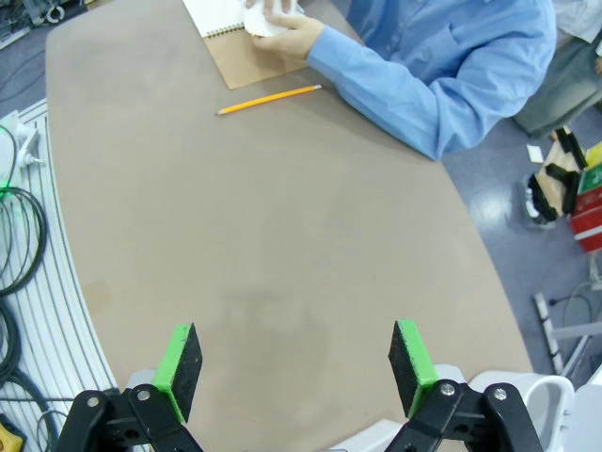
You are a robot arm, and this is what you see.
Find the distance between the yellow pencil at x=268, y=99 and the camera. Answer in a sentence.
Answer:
That's 51.3 centimeters.
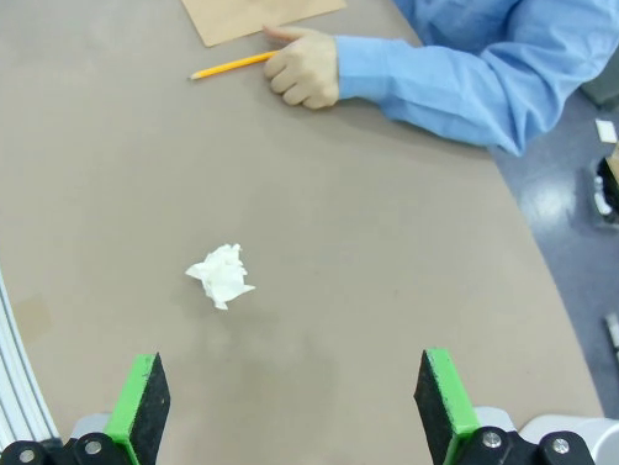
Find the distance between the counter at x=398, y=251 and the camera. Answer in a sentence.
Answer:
That's 48.8 centimeters.
